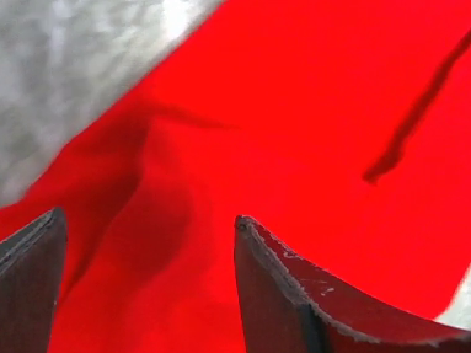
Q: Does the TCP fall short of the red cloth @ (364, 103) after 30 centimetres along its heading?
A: no
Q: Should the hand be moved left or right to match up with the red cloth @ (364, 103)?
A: right
